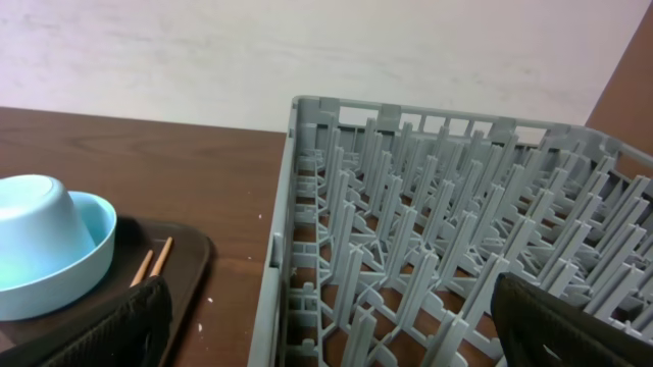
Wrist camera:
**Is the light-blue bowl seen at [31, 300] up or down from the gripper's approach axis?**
Down

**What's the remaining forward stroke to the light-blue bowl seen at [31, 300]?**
About 10.3cm

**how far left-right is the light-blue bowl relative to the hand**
20.8cm to the left

